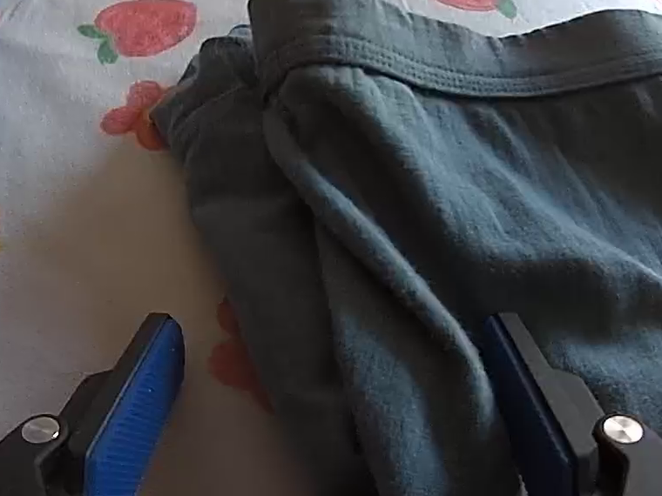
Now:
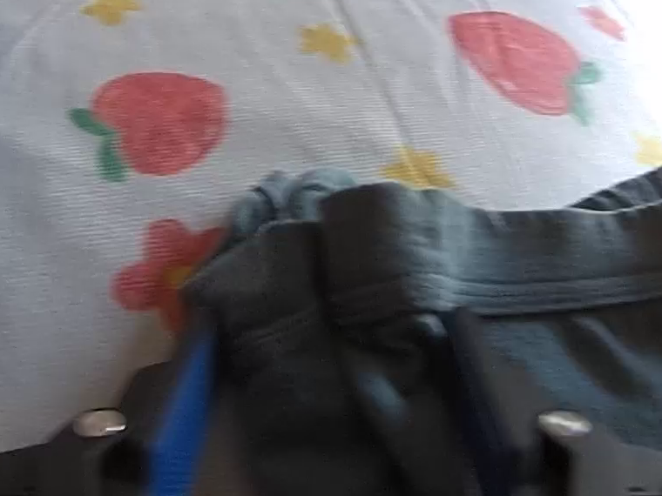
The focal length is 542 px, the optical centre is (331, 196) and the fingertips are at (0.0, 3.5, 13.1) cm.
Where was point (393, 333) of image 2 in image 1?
[291, 88]
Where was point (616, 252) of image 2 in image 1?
[505, 62]
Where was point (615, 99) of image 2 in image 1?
[544, 2]
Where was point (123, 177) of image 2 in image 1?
[115, 60]
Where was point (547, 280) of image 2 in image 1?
[447, 69]
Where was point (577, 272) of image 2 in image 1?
[474, 70]
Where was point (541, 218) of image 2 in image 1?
[441, 26]
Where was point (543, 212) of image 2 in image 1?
[443, 23]
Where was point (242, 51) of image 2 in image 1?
out of view
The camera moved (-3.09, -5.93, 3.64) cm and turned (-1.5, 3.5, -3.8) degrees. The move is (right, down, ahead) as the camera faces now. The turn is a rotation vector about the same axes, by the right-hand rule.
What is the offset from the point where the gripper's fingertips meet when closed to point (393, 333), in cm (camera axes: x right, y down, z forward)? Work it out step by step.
Same point in image 1: (291, 88)
Lens distortion: small
Corrected for the turn = (291, 88) rotated by (1.5, -3.5, 3.8) degrees = (265, 69)
Disparity in y = 69 − 333 = -264 px
Pixels from centre = 69 − 196 = -127 px
Depth = (focal length × move down − pixels from centre × move ahead) / disparity = (542 × (-5.93) − (-127) × 3.64) / (-264) = (-3214.06 − (-462.28)) / (-264) = -2751.78 / (-264) = 10.4 cm
Right of the camera = (x − centre x) × depth / focal length = (393 − 331) × 10.4 / 542 = 1.2 cm
Down from the camera = (y − centre y) × depth / focal length = (333 − 196) × 10.4 / 542 = 2.6 cm
Offset = (right, down, depth) − fingertips = (1.2, 2.6, 10.4) − (0.0, 3.5, 13.1) = (1.2, -0.9, -2.7) cm
Between the fingers? maybe
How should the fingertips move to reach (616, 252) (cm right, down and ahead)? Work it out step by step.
Same point in image 1: (505, 62)
Lens distortion: large, but it has little effect on this depth
Corrected for the turn = (505, 62) rotated by (1.5, -3.5, 3.8) degrees = (479, 60)
Disparity in y = 60 − 252 = -192 px
Pixels from centre = 60 − 196 = -136 px
Depth = (focal length × move down − pixels from centre × move ahead) / disparity = (542 × (-5.93) − (-136) × 3.64) / (-192) = (-3214.06 − (-495.04)) / (-192) = -2719.02 / (-192) = 14.2 cm
Right of the camera ≈ 8.3 cm
Down from the camera ≈ 1.6 cm
Offset = (right, down, depth) − fingertips = (8.3, 1.6, 14.2) − (0.0, 3.5, 13.1) = (8.3, -1.9, 1.1) cm
Between the fingers? no
